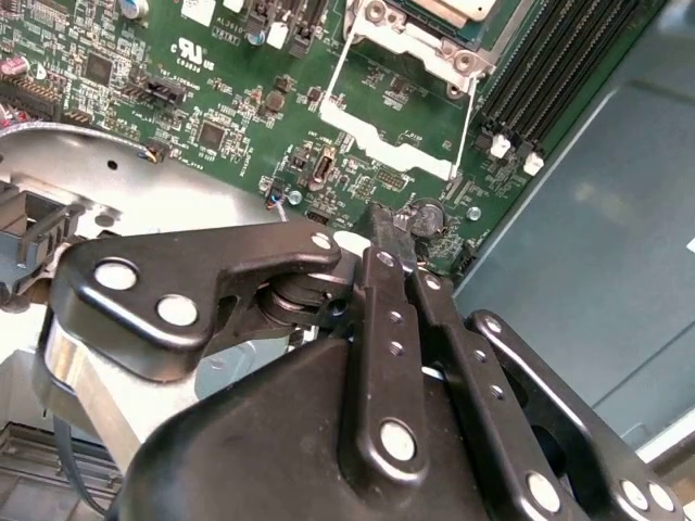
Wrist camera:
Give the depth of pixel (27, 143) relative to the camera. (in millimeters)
approximately 235 mm
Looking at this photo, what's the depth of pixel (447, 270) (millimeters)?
approximately 264 mm
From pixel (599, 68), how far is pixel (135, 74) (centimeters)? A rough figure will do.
approximately 22 cm
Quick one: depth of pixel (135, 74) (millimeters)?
approximately 203 mm
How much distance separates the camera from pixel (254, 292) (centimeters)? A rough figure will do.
approximately 10 cm
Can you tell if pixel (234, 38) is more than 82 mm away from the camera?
yep
